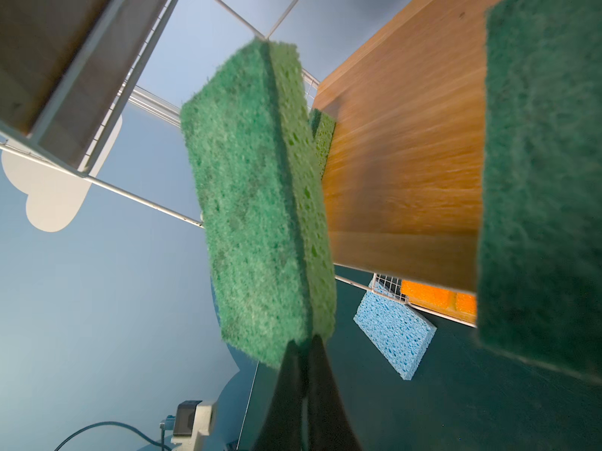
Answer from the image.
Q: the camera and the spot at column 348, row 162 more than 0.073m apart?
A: yes
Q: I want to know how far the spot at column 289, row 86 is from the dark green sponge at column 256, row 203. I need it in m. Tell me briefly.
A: It's about 0.040m.
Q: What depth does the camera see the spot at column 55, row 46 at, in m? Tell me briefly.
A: Estimated at 0.100m.
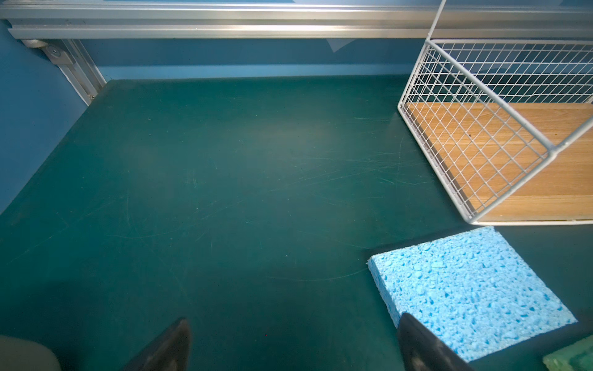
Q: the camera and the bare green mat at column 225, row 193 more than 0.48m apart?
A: no
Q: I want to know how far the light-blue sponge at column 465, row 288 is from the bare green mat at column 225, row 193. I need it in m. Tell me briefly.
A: It's about 0.216m.
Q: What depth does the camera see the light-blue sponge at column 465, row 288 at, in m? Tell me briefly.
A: Estimated at 0.150m.
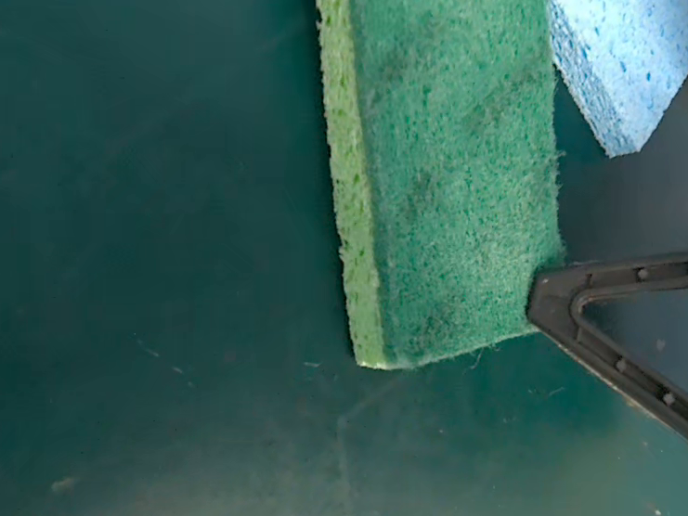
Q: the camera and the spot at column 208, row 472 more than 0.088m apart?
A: yes
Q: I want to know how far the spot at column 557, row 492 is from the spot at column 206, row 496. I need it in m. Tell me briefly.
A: It's about 0.118m.
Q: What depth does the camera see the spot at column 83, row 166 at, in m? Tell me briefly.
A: Estimated at 0.144m.
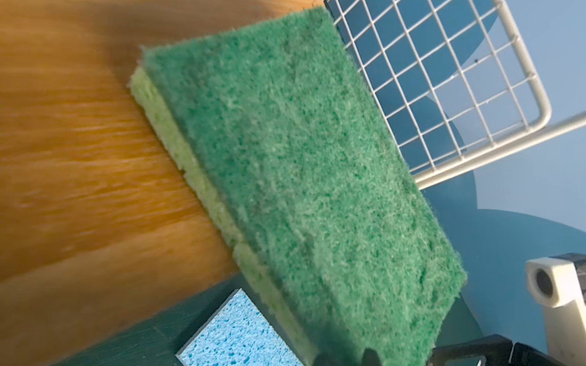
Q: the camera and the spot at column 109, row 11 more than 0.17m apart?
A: no
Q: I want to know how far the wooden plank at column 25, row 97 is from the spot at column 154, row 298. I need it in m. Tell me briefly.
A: It's about 0.055m.
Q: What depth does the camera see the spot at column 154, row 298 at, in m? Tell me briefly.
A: Estimated at 0.095m.
